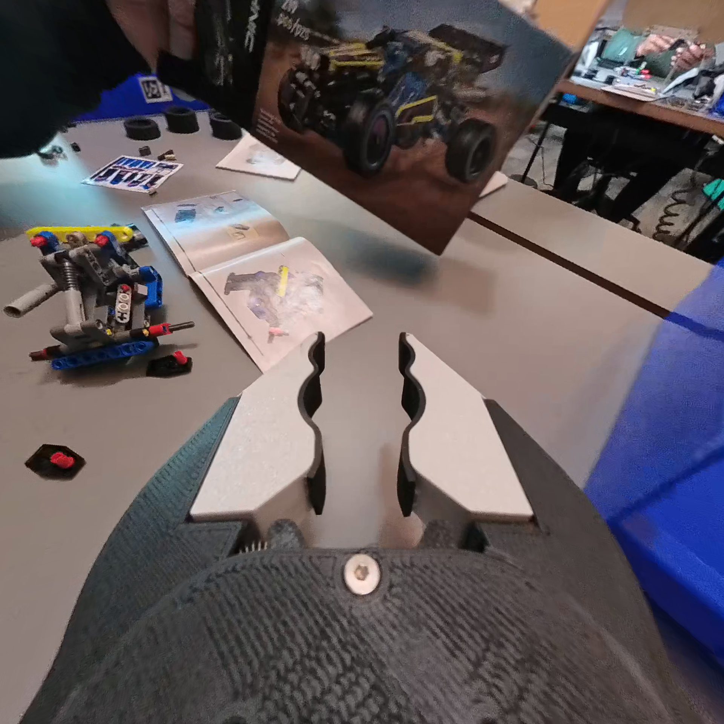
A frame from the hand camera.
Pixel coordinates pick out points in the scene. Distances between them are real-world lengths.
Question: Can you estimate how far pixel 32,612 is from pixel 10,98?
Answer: Looks like 14.2 in.

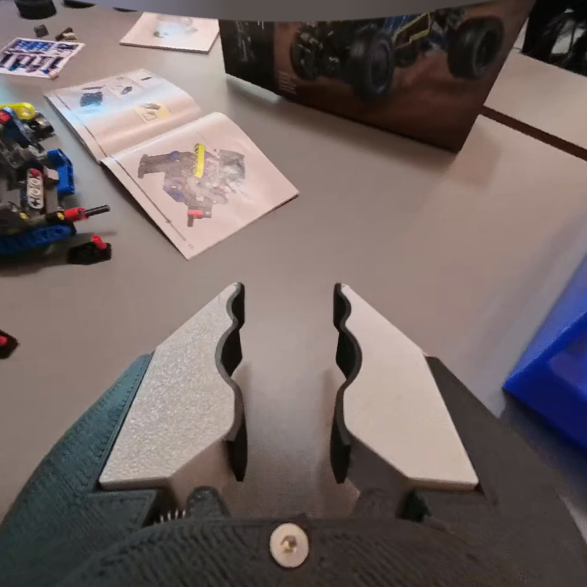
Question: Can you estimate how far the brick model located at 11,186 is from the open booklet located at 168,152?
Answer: Looks like 4.1 in.

